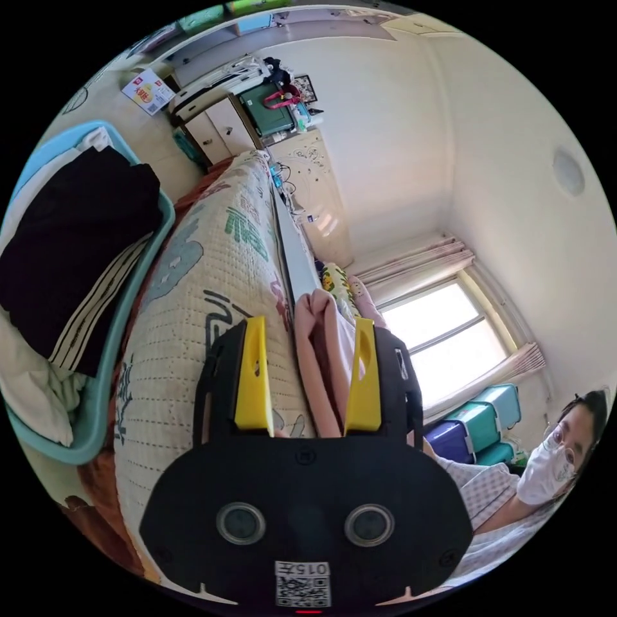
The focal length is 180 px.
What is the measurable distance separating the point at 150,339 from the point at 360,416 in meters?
0.163

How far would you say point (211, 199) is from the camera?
1.031 ft

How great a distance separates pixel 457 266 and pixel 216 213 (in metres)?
3.343

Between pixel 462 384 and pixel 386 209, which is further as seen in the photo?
pixel 386 209

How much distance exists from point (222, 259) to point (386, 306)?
296.9cm

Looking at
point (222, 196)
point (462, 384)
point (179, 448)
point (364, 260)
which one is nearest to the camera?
point (179, 448)

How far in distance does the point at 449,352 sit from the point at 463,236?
6.848 ft

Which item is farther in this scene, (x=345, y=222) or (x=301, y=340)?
(x=345, y=222)

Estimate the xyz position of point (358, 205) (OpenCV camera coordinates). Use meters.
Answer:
(0.707, -1.617, 2.335)

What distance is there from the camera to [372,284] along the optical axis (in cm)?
274.6

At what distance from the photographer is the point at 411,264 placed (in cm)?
258.8

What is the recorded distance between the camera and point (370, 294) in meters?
2.680

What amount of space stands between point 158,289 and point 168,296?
32 millimetres

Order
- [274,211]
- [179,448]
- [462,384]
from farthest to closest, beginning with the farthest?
[462,384]
[274,211]
[179,448]

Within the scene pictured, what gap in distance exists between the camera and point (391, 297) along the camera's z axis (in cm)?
263.2

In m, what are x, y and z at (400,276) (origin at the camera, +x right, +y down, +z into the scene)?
(1.416, -0.596, 2.614)

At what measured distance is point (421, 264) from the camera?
255.8cm

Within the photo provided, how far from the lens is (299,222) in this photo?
1.885 m

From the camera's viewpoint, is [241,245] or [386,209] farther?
[386,209]

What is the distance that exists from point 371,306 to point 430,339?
47.36 inches

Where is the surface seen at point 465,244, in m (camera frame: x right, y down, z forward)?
(2.769, -1.252, 2.370)

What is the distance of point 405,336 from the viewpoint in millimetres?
2529

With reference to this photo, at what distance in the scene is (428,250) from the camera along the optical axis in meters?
2.607
